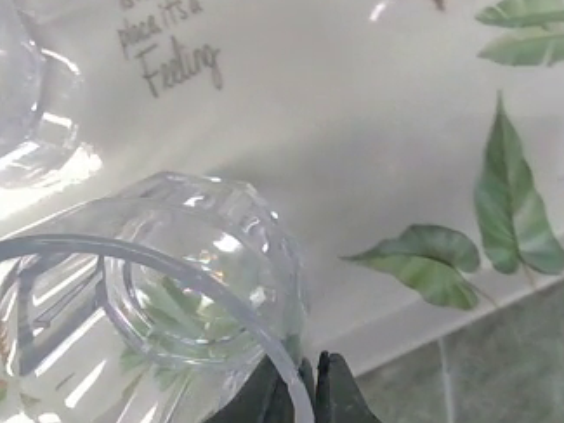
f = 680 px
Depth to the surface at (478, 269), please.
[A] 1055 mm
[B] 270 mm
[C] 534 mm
B
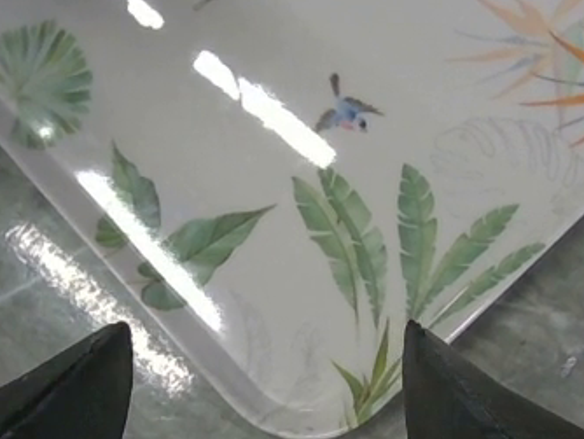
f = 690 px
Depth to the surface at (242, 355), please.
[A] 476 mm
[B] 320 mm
B
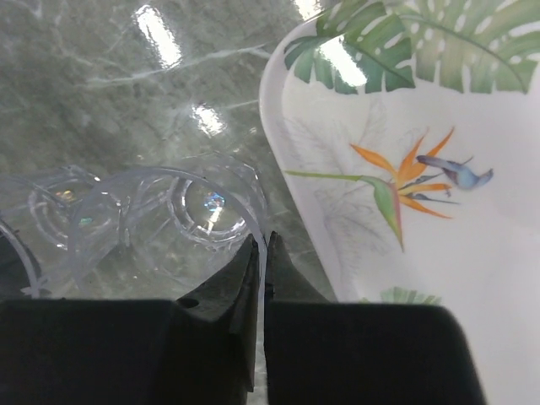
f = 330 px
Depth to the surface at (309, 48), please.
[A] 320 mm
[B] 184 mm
B
